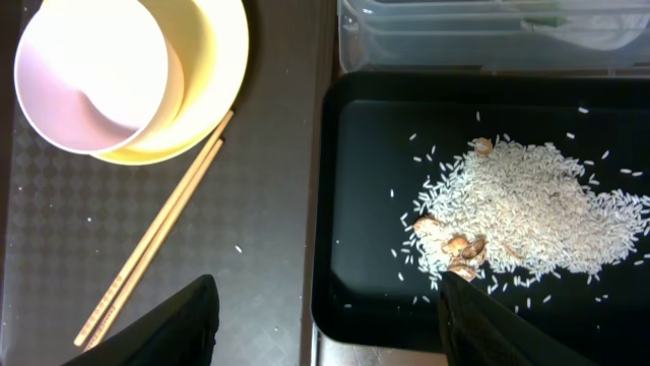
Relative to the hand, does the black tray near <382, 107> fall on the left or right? right
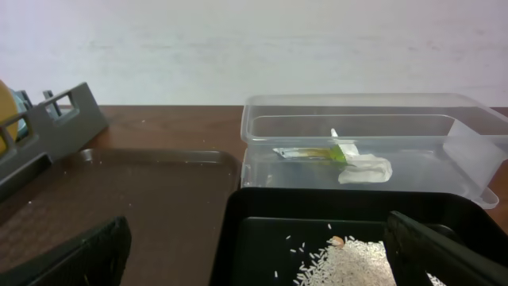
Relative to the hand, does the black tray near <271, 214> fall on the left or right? right
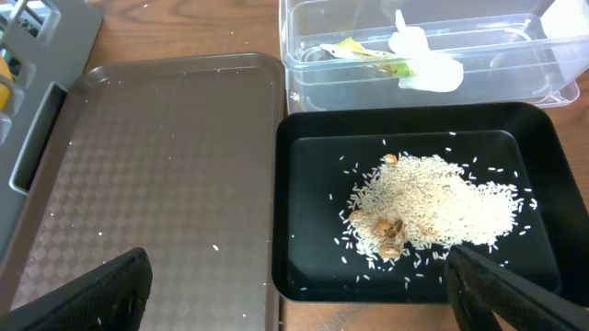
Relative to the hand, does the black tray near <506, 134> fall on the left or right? right
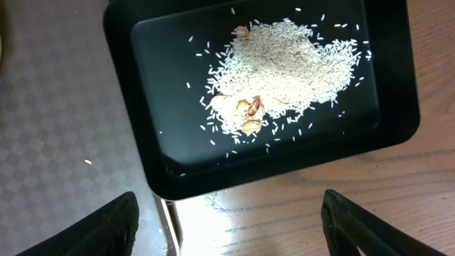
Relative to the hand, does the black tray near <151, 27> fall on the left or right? left
